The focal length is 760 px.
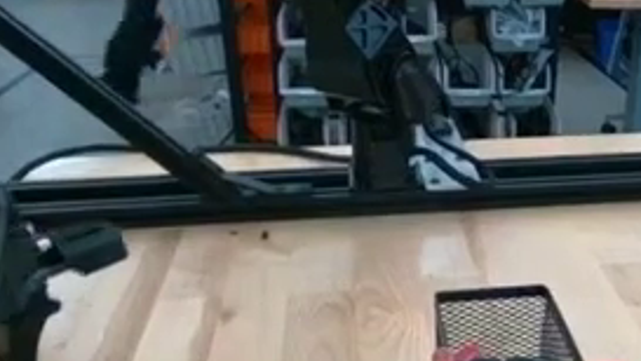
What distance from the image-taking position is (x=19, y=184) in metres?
0.730

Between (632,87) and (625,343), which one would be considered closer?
(625,343)

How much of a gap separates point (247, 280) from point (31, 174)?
31.2cm

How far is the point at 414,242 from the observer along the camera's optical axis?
1.976ft

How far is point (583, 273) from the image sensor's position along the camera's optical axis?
53.8cm

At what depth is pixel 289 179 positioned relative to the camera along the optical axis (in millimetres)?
703

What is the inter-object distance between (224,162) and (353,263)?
246 millimetres

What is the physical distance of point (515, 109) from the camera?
2.260 metres

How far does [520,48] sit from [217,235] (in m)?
1.728

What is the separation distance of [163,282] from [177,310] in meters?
0.043

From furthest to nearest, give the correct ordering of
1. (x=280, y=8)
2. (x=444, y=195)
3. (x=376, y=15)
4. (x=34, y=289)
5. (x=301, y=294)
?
(x=280, y=8) > (x=444, y=195) > (x=376, y=15) > (x=301, y=294) > (x=34, y=289)

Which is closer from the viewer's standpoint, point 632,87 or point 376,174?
point 376,174

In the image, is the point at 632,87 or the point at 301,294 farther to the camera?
the point at 632,87

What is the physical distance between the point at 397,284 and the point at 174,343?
160 mm

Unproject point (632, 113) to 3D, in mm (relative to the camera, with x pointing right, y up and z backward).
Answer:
(1083, 236, -2541)

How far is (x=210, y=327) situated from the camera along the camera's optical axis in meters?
0.511

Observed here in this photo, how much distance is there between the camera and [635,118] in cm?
254.1

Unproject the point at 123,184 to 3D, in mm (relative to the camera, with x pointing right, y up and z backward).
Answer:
(-173, -5, -709)

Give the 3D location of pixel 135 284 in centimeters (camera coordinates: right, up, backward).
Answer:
(-13.4, -7.8, -57.4)

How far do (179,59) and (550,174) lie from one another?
2120 millimetres

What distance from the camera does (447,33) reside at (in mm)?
2272

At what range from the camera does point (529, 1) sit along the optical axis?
2.091 meters

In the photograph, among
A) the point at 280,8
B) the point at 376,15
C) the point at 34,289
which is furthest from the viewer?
the point at 280,8
